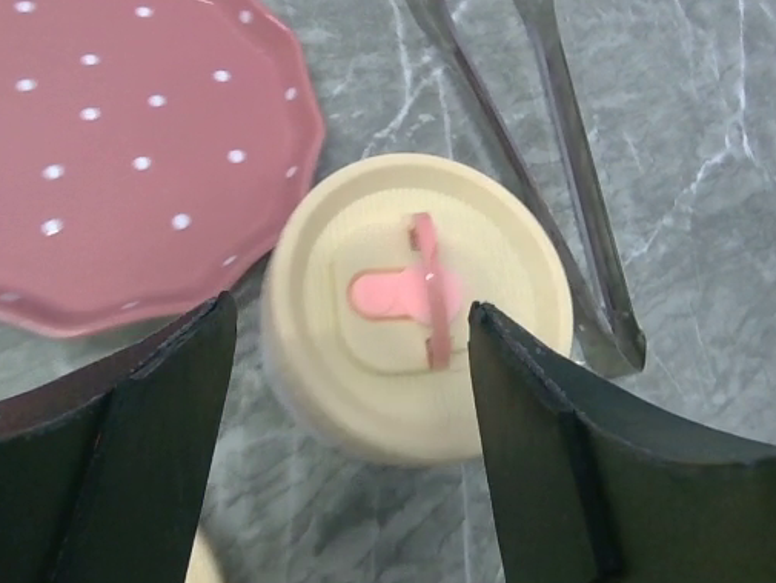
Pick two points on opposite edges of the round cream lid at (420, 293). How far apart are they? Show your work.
Actual span: about 11.8 cm
Opposite edges: (307, 421), (510, 193)
Span in pixels = sqrt((510 - 307)^2 + (421 - 193)^2) = 305 px
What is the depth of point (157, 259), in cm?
25.1
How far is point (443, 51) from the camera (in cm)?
34.9
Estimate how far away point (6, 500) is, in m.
0.06
